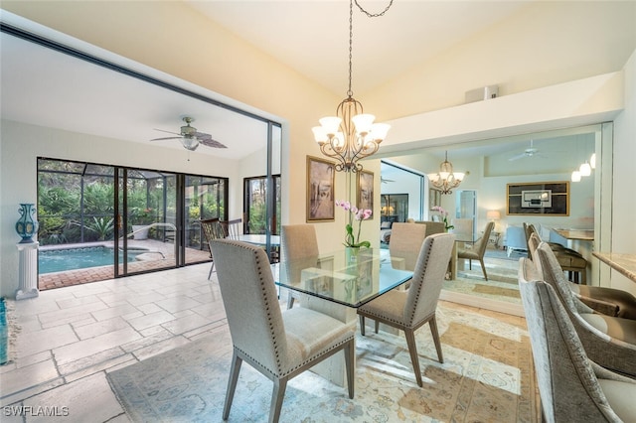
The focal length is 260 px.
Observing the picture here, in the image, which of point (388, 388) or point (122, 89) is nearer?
point (388, 388)

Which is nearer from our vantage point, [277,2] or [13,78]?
[277,2]

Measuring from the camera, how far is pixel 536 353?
934 millimetres

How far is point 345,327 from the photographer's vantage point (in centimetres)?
160

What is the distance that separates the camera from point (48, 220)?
3.83 metres

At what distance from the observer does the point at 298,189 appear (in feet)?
11.2

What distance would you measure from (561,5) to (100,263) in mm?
7168

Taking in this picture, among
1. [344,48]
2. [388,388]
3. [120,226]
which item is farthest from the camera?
[120,226]

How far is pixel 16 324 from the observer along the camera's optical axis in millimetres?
2639

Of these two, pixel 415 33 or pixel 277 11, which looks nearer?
pixel 277 11

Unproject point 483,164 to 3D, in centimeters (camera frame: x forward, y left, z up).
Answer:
(353, -229, 65)

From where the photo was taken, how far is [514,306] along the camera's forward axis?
2.96 metres

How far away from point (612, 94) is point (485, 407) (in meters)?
2.85

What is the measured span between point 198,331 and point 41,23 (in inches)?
103

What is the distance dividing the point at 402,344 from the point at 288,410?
120 centimetres

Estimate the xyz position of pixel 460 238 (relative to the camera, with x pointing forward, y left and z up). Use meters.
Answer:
(3.69, -2.06, -0.40)

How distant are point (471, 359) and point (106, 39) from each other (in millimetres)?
3663

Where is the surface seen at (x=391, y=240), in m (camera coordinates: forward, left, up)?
(3.25, -0.93, -0.37)

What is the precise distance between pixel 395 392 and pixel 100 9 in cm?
331

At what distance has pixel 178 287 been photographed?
154 inches

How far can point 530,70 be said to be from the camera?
276 centimetres

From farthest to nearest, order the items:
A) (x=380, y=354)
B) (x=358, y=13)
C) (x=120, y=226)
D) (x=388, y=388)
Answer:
1. (x=120, y=226)
2. (x=358, y=13)
3. (x=380, y=354)
4. (x=388, y=388)

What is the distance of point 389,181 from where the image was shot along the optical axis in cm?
504
